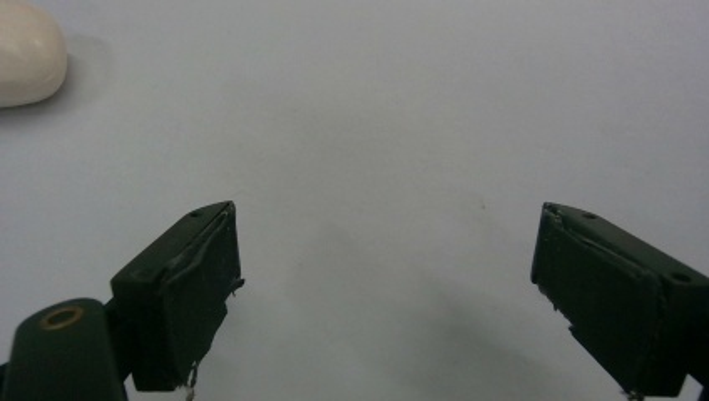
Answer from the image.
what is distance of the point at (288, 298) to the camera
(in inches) 4.7 in
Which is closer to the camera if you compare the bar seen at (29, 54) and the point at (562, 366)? the point at (562, 366)
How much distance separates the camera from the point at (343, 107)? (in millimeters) 162 mm
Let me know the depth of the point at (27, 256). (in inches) 4.8 in
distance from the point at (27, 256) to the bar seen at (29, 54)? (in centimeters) 7.7 cm
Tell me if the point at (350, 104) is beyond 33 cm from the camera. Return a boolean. false
